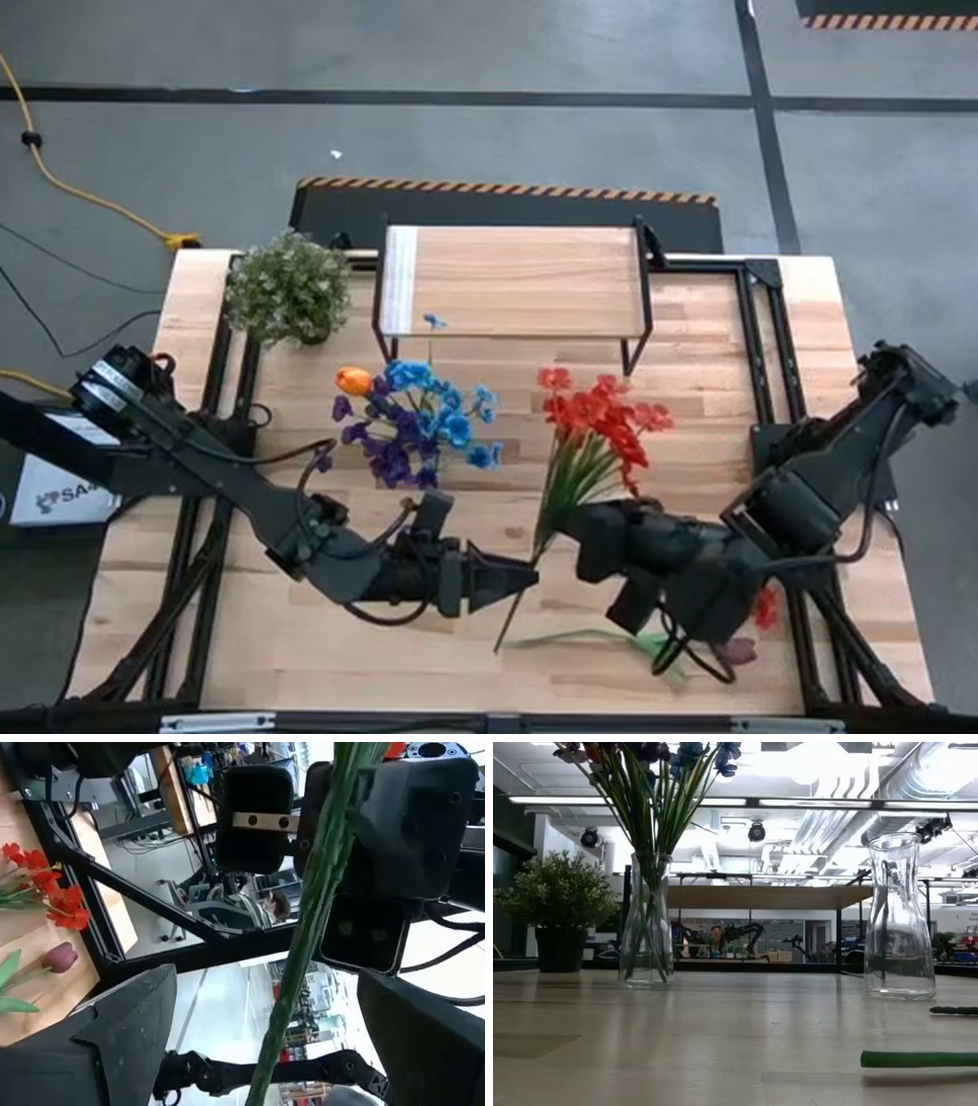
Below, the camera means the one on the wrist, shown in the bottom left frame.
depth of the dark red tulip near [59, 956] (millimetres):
449
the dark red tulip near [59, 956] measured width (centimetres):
4.3
